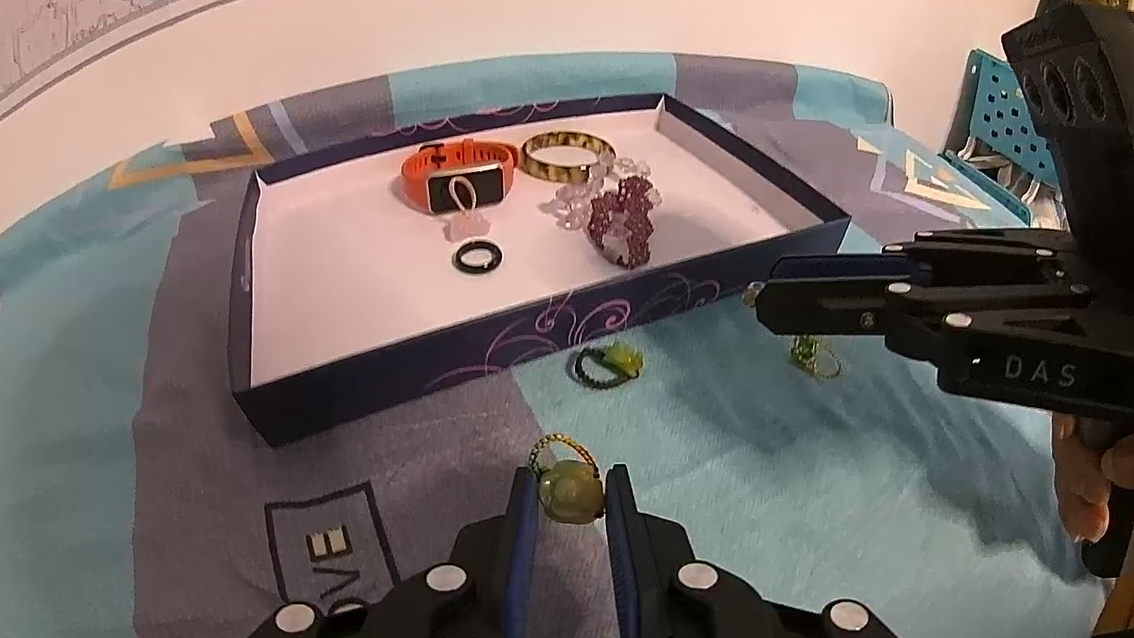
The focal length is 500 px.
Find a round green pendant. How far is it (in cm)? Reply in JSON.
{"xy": [569, 485], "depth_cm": 12.0}
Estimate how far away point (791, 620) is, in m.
0.069
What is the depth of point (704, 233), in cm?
26.1
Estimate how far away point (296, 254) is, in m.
0.231
